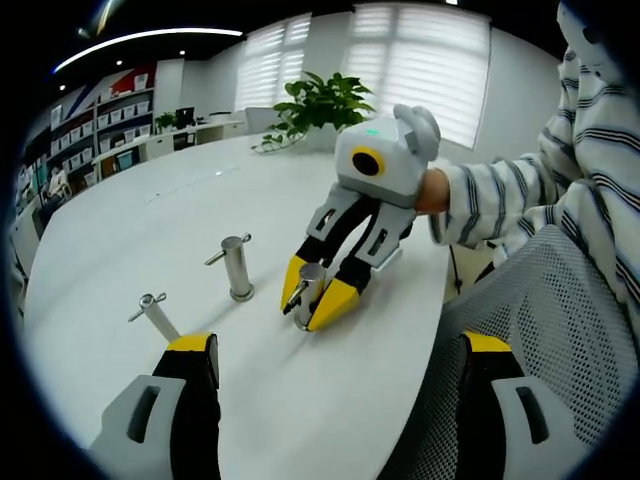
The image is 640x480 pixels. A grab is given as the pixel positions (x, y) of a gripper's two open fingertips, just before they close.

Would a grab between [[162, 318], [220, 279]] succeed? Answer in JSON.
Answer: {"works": false, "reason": "finger_hits_object"}

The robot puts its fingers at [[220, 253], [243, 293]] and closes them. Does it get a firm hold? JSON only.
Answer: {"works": true}

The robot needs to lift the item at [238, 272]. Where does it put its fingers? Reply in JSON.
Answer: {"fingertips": [[203, 284], [261, 255]]}

